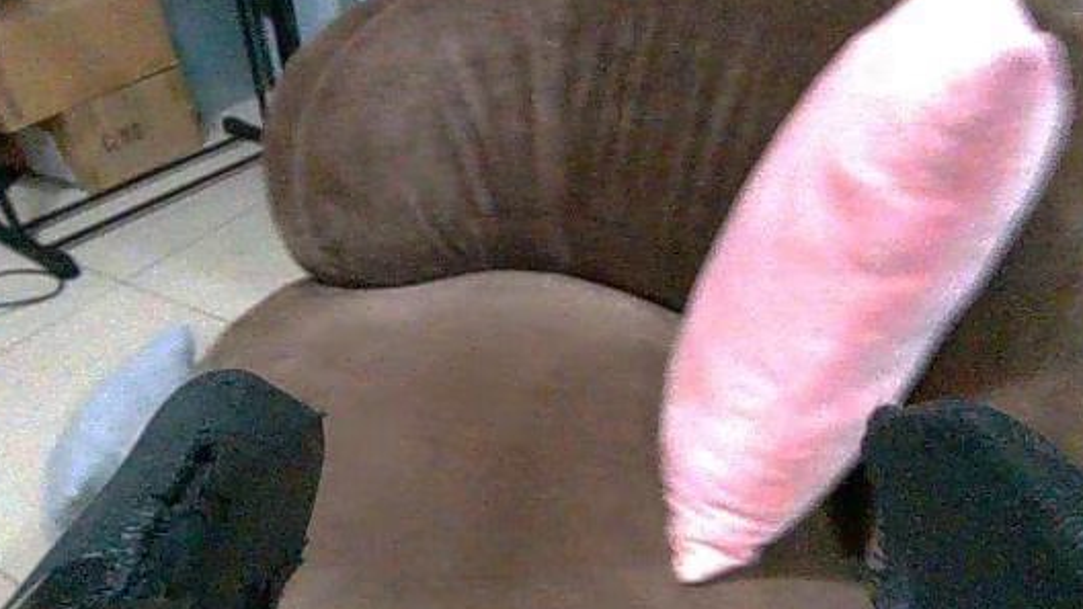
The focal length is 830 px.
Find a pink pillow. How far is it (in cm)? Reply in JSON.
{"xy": [885, 199], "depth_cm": 42.4}
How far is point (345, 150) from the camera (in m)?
0.839
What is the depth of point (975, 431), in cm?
8.3
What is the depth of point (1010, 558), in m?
0.077
